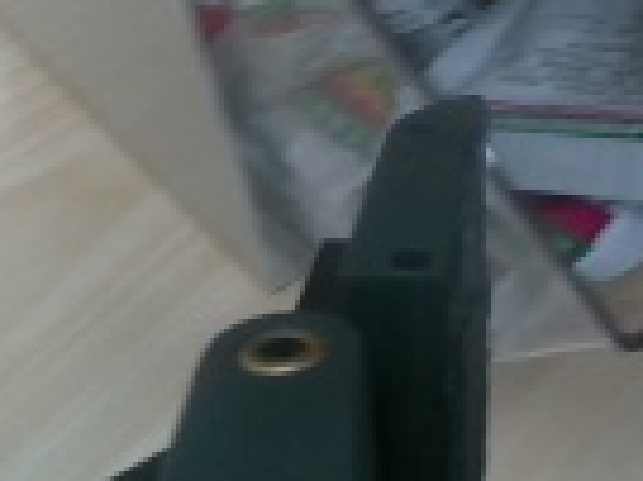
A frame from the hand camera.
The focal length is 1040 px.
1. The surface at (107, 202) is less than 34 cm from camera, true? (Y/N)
Y.
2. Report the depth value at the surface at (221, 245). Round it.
Approx. 25 cm.
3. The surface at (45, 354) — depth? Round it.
Approx. 24 cm.
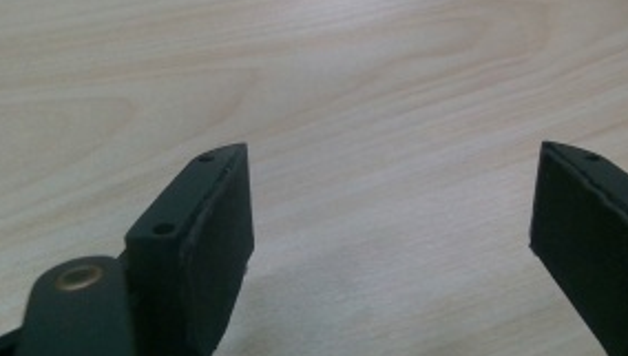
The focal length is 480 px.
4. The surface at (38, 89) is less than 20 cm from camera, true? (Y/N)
Y.
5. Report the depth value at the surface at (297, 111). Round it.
Approx. 16 cm.
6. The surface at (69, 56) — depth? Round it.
Approx. 17 cm.
